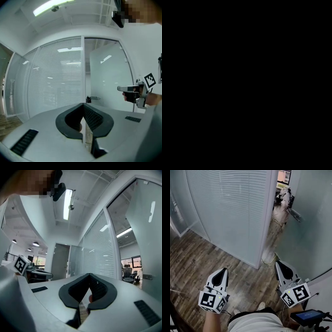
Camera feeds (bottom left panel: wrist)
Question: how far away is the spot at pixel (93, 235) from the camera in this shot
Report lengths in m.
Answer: ~1.033 m

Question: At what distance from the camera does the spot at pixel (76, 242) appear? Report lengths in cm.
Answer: ~287.1 cm

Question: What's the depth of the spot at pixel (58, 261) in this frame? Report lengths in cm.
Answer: ~252.2 cm

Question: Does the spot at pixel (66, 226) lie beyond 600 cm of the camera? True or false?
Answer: false

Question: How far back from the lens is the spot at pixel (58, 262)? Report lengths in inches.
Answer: ~98.6 in

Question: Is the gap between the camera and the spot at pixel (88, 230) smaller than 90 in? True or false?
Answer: true

